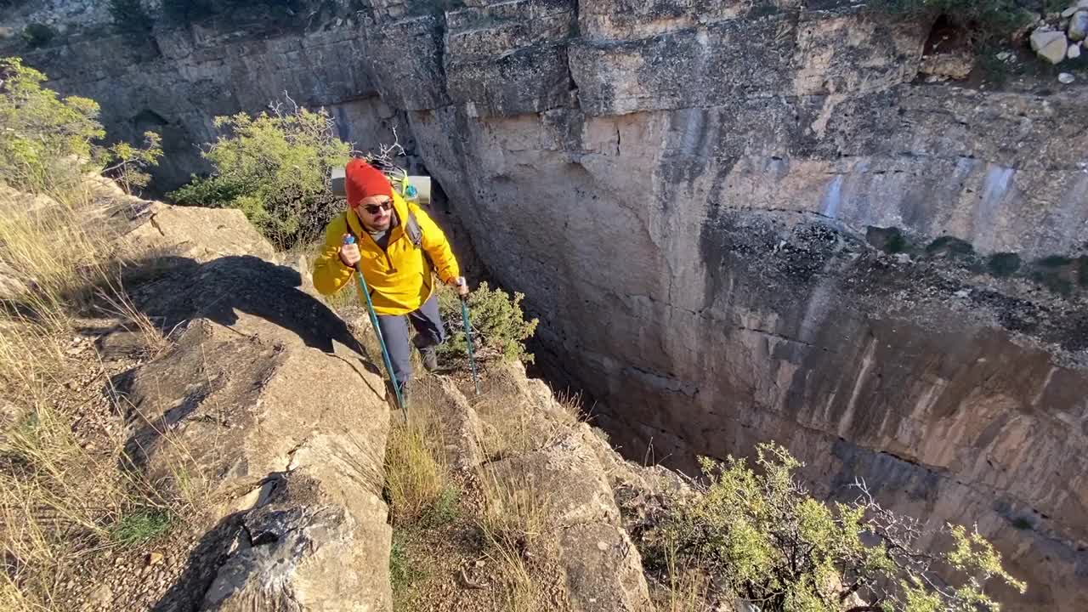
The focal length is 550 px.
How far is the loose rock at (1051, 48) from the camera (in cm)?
422.3
